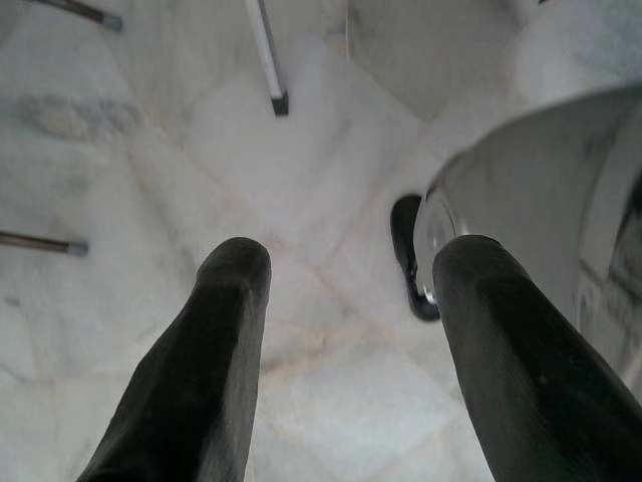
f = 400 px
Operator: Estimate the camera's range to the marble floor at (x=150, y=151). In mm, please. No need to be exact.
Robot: It's roughly 635 mm from the lens.
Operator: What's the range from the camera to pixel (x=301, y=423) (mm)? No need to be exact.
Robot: About 622 mm.
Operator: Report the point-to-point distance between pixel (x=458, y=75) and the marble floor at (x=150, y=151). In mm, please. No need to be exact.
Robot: It's about 481 mm.
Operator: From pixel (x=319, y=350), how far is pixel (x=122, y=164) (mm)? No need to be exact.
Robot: My estimate is 434 mm.
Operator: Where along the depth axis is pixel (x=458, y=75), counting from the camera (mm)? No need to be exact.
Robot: About 566 mm from the camera.
